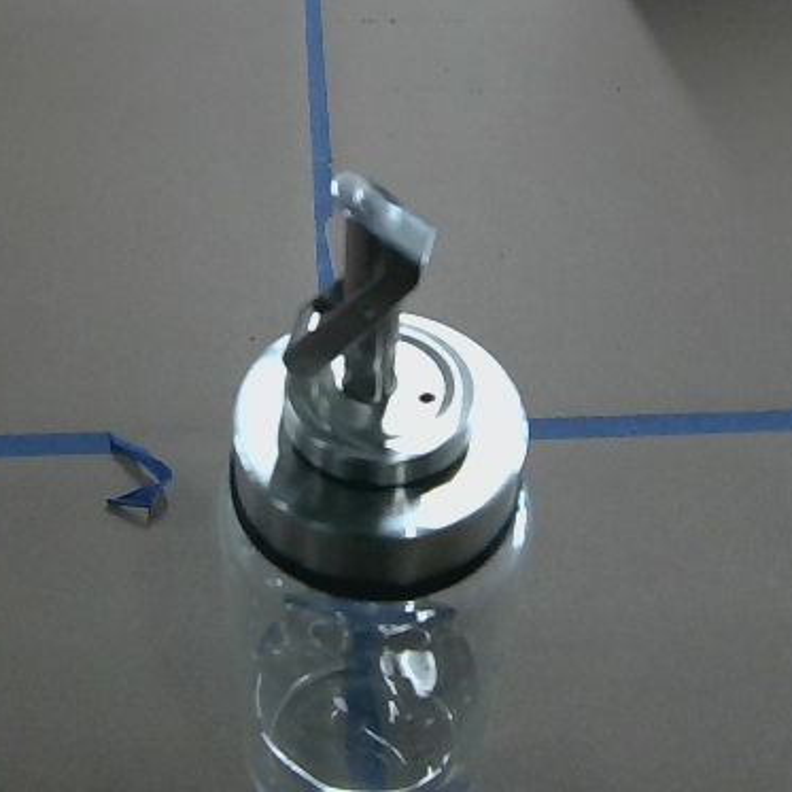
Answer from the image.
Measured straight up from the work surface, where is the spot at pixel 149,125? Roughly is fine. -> approx. 0 centimetres
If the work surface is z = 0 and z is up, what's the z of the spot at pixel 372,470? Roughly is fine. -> approx. 17 centimetres
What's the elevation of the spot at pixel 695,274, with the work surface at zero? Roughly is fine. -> approx. 0 centimetres
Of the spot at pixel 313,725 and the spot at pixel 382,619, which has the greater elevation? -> the spot at pixel 382,619
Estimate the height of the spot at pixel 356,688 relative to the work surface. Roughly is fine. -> approx. 11 centimetres
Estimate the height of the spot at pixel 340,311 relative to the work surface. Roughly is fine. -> approx. 19 centimetres
